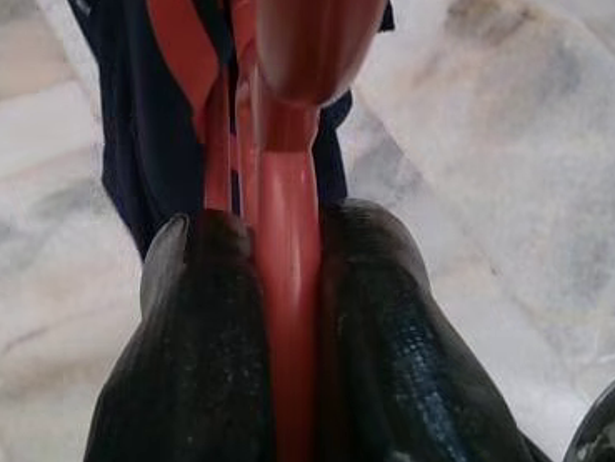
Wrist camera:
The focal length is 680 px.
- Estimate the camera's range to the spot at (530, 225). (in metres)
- about 0.895 metres
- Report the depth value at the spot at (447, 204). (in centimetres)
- about 91.1 centimetres
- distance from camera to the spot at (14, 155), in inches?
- about 35.5 inches
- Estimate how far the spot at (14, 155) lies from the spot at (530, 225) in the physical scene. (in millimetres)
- about 697 millimetres
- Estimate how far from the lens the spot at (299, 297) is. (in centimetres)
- about 7.7 centimetres
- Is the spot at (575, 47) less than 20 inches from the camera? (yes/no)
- no
